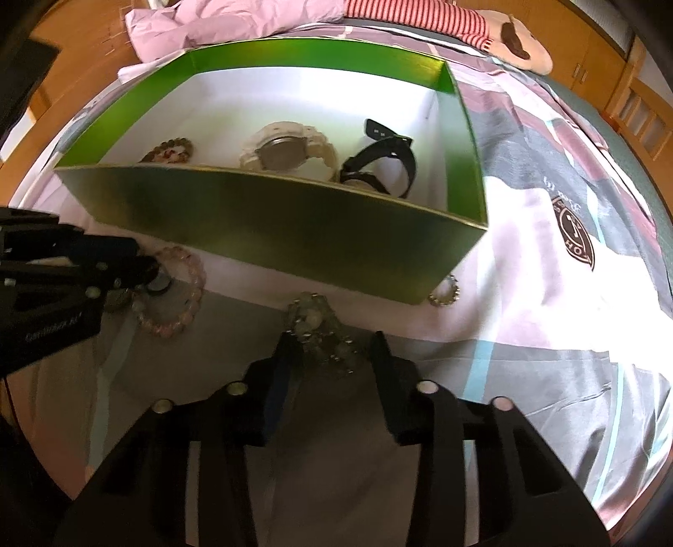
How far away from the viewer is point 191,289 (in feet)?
0.445

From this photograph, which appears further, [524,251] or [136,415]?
[524,251]

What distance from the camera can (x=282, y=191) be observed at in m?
0.081

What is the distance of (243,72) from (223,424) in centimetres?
30.7

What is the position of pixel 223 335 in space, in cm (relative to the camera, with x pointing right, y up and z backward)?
(-5.7, -3.3, -12.5)

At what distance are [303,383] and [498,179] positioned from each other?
0.683 feet

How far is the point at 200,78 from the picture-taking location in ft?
0.696

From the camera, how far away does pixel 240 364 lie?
0.119m

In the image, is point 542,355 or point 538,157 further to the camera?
point 538,157

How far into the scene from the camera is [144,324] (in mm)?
125

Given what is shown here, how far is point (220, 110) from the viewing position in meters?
0.221

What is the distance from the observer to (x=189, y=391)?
11.1 centimetres

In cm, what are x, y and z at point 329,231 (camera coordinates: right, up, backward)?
(-0.1, 1.6, -9.5)

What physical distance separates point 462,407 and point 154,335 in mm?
157

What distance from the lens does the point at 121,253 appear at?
0.126 meters

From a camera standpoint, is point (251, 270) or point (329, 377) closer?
point (329, 377)

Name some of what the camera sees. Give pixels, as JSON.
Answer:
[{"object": "small dark ring", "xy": [158, 286]}]

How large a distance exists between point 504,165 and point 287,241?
20.0cm
